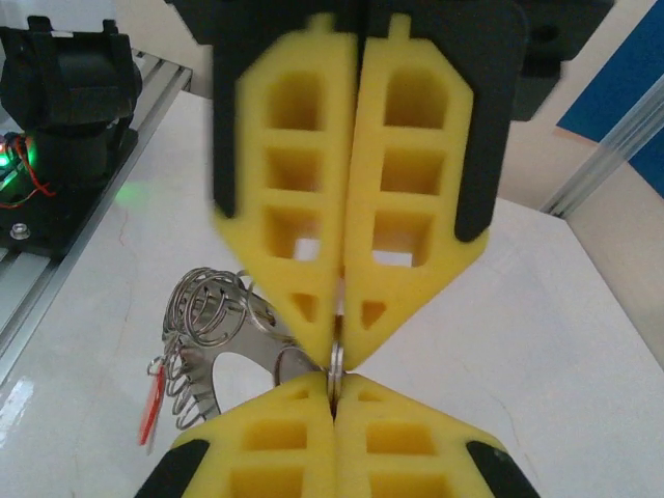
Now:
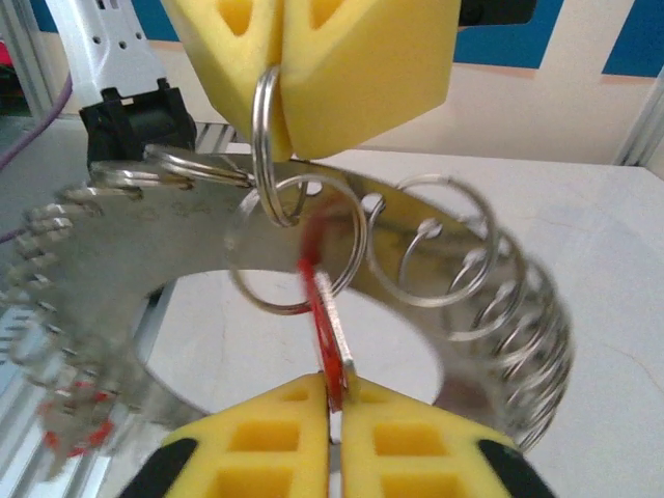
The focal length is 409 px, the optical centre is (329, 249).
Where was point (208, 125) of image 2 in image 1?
[159, 62]
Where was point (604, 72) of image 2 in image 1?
[558, 124]
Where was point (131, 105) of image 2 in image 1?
[63, 39]
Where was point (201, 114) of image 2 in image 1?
[156, 44]
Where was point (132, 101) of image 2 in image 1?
[66, 35]
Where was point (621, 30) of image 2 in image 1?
[583, 91]
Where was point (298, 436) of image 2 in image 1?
on the gripper
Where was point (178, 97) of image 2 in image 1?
[127, 45]
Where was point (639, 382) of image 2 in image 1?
[501, 429]
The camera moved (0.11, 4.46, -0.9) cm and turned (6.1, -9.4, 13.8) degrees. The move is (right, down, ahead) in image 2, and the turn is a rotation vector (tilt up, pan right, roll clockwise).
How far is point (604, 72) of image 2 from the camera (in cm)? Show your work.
Match in image 1: (558, 124)
Lens distortion: small
With the camera's turn undone = (558, 124) rotated by (-6.1, 9.4, -13.8) degrees = (609, 97)
Shift in y = 97 - 72 = 25 px
Pixels from centre = 97 - 249 = -152 px
Depth = (focal length * move down - pixels from centre * move ahead) / shift = (409 * 4.46 - (-152) * (-0.9)) / 25 = (1824.14 - 136.8) / 25 = 1687.34 / 25 = 67.5 cm
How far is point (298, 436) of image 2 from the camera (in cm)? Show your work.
Match in image 1: it moves with the camera, so can't triangulate
Depth ≈ 6.8 cm
